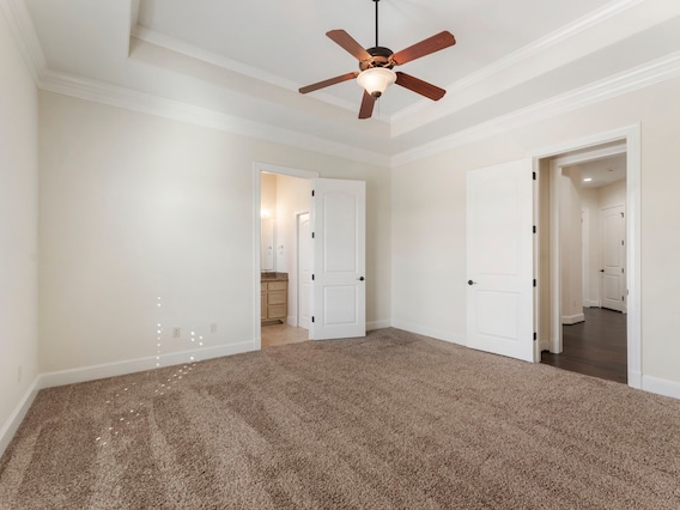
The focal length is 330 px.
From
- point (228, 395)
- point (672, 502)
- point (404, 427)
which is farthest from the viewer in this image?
point (228, 395)

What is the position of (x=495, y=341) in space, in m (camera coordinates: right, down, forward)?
(1.94, 1.08, 4.15)

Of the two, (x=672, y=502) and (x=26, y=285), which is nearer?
(x=672, y=502)

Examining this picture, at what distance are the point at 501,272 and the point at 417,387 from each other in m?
1.92

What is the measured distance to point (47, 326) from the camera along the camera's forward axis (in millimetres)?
3091

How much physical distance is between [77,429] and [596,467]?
3377 millimetres

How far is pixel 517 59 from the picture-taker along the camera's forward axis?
10.8 feet

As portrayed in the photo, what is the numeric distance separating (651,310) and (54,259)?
5.58 meters

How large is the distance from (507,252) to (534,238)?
1.09ft

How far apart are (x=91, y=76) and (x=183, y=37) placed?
0.99 metres

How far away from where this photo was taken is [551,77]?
3181 mm

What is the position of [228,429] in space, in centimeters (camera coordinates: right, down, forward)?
(-80, 124, 235)

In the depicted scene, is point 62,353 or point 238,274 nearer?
point 62,353

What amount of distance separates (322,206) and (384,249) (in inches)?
55.6

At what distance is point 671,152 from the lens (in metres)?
2.94

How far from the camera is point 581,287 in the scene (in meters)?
6.21

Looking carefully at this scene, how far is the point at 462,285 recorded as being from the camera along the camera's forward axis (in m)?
4.60

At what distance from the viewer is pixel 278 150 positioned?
15.0ft

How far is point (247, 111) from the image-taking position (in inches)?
156

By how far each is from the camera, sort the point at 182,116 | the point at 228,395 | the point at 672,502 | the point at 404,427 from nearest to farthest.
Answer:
the point at 672,502 → the point at 404,427 → the point at 228,395 → the point at 182,116

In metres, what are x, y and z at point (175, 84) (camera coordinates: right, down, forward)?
(-1.67, -1.73, 3.34)

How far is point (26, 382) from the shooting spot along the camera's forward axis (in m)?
2.70
